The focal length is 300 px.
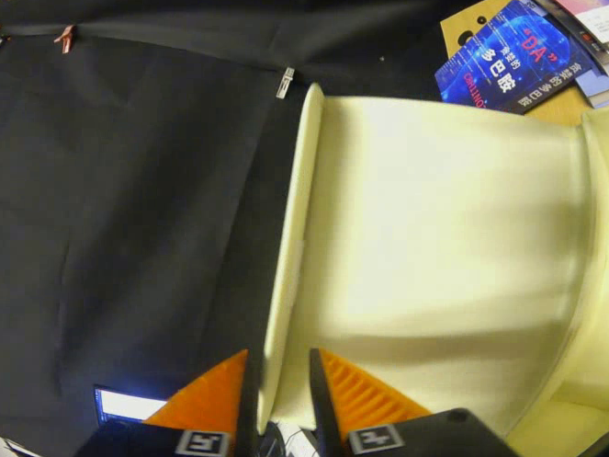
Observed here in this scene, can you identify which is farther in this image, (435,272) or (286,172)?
(286,172)

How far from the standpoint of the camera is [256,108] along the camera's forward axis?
74.7 cm

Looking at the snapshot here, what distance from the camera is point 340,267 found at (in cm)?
17.2

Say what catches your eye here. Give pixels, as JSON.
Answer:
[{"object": "lid", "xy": [288, 255]}, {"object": "table", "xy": [559, 108]}]

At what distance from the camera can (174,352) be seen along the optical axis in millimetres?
656

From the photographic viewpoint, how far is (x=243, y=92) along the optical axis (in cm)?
73.4

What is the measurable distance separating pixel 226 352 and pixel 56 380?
540 mm

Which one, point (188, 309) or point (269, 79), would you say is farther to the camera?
point (269, 79)

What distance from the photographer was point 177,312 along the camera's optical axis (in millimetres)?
665

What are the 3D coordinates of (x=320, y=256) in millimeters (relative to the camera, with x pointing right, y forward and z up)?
(9, 175, -18)

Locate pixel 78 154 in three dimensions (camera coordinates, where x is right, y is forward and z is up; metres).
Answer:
(-0.569, 0.587, 0.220)

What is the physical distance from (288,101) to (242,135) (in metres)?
0.183

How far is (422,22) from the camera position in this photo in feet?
1.803

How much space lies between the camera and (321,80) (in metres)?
0.785

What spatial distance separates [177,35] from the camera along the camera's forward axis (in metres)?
0.616

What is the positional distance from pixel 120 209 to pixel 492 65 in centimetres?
81.5

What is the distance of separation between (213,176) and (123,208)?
0.242 meters

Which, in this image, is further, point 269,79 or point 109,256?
point 269,79
